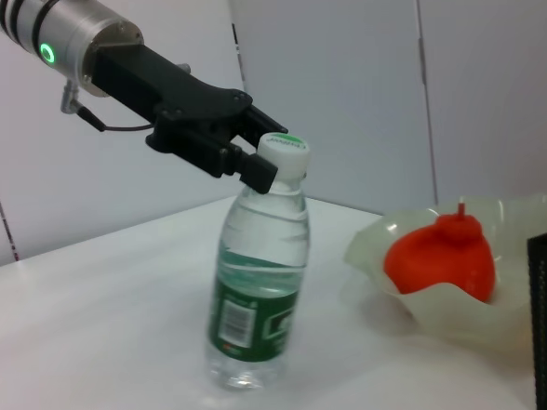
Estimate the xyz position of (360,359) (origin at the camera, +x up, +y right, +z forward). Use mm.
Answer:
(-116, 65, 420)

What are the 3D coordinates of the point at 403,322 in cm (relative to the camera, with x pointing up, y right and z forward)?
(-9.7, 10.7, 46.2)

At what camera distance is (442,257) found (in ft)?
1.471

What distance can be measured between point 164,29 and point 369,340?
0.607 m

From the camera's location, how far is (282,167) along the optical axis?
36.1 centimetres

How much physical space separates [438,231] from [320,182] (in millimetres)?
386

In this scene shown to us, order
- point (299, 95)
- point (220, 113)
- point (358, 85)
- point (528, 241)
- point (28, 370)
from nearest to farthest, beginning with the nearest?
1. point (528, 241)
2. point (220, 113)
3. point (28, 370)
4. point (358, 85)
5. point (299, 95)

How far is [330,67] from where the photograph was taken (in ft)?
2.402

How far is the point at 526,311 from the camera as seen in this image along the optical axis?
1.179 ft

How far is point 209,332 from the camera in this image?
413mm

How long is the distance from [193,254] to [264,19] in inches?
14.36

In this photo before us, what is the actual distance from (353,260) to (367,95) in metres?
0.284

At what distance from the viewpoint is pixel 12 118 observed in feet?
2.568

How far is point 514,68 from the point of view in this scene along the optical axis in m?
0.507

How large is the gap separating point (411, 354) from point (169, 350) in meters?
0.203

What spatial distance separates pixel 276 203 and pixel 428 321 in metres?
0.152

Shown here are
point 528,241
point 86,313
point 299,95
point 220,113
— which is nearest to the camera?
point 528,241

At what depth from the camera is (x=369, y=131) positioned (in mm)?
702

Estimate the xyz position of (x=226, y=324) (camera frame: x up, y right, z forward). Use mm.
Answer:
(-84, -33, 394)

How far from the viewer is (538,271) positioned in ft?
0.991

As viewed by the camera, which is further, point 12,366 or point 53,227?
point 53,227

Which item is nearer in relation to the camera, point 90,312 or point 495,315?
point 495,315

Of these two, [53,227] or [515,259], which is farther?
[53,227]
